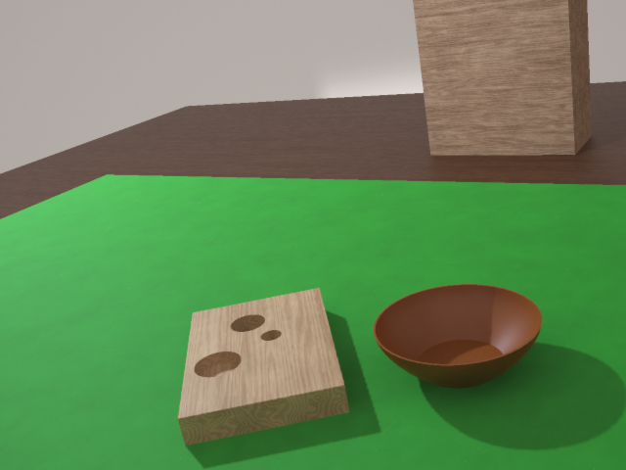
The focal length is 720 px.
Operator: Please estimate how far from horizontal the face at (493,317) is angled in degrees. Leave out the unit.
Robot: 49
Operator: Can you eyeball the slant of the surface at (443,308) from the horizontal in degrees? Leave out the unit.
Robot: 53
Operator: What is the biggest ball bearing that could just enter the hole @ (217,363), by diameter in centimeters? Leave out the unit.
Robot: 4.9
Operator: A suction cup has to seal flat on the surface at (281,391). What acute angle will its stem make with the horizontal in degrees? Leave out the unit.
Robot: 90
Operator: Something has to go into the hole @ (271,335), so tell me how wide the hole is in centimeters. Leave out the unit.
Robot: 2.3
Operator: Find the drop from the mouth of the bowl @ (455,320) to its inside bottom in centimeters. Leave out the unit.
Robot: 4.6
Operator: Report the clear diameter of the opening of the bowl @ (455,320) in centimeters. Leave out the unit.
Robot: 15.5
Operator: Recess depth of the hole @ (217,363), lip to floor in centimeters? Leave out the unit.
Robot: 1.4
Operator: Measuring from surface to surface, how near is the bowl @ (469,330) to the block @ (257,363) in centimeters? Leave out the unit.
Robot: 4.1
